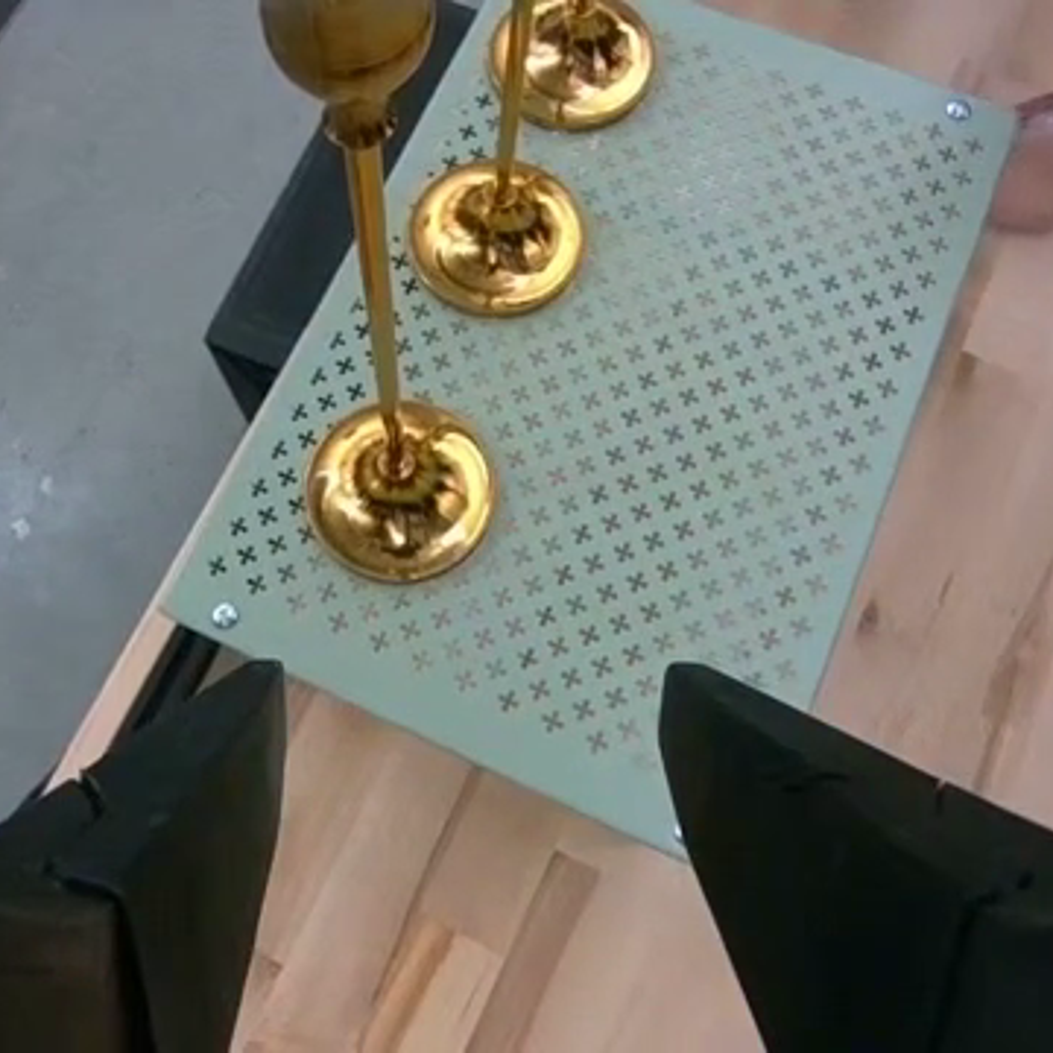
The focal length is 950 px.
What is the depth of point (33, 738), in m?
1.285
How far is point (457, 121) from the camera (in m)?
0.383
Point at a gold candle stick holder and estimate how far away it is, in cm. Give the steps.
Pixel: (495, 223)
Opposite edges: (410, 237), (551, 179)
Size in pixels = √((551 - 410)² + (237 - 179)²) = 152 px
Physical size ≈ 5.7 cm
Distance from the camera = focal length × physical size / size in pixels = 950 × 5.7 / 152 = 35.6 cm
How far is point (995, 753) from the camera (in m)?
0.436
